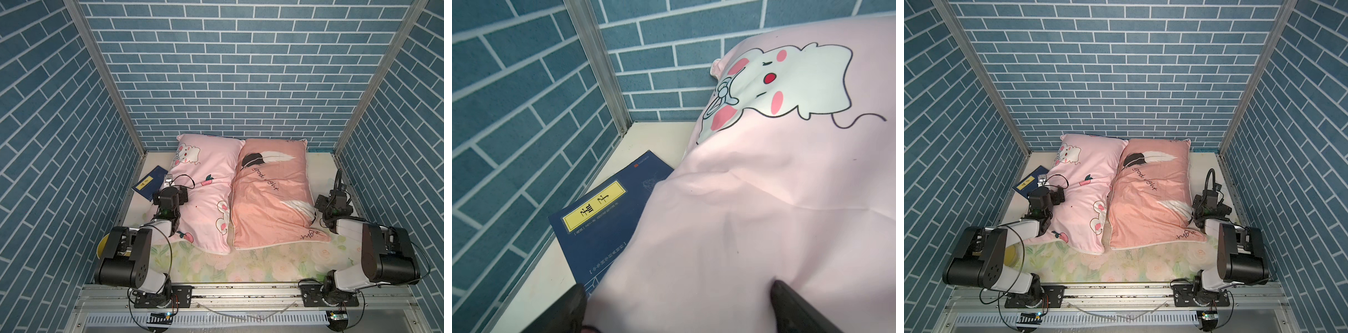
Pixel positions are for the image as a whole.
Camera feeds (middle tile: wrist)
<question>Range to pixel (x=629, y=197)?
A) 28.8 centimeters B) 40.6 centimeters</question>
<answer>A</answer>
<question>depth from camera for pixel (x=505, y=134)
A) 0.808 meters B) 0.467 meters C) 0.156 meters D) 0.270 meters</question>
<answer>D</answer>
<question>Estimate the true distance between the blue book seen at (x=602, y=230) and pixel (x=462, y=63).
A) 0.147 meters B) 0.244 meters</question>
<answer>B</answer>
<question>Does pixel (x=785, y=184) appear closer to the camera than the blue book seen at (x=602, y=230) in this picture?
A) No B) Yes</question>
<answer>B</answer>
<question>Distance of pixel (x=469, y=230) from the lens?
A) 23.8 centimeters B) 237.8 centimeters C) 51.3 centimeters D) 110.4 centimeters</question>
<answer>A</answer>
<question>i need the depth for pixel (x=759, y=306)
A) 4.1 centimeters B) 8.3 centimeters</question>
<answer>B</answer>
